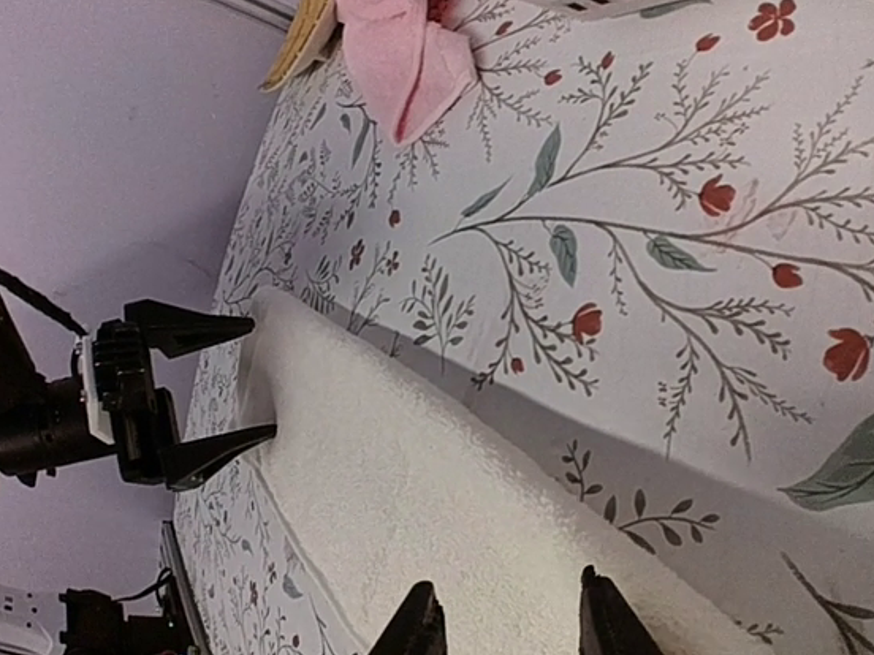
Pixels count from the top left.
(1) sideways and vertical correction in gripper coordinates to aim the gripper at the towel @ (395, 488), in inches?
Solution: Left by 1.7 in, down by 2.2 in
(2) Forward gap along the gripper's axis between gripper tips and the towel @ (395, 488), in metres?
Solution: 0.094 m
